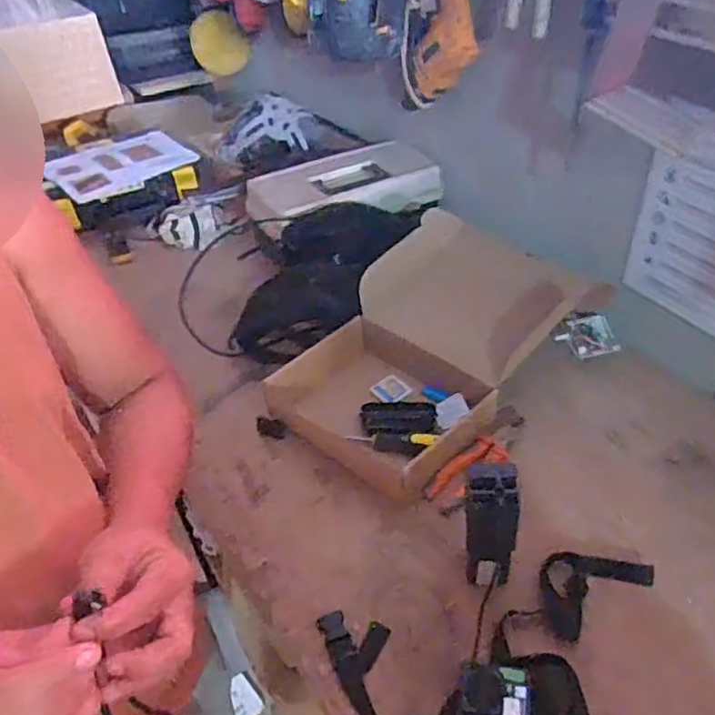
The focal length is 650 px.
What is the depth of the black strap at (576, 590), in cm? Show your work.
Opposite edges: (538, 585), (653, 585)
Physical size ≈ 13.3 cm
Size in the image = 653 - 538 = 115 px
Depth = focal length · physical size / size in the image = 650 · 13.3 / 115 = 75.2 cm
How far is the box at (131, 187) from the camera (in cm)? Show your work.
Opposite edges: (45, 190), (200, 157)
Physical size ≈ 35.1 cm
Size in the image = √((200 - 45)² + (190 - 157)²) = 158 px
Depth = focal length · physical size / size in the image = 650 · 35.1 / 158 = 144.4 cm
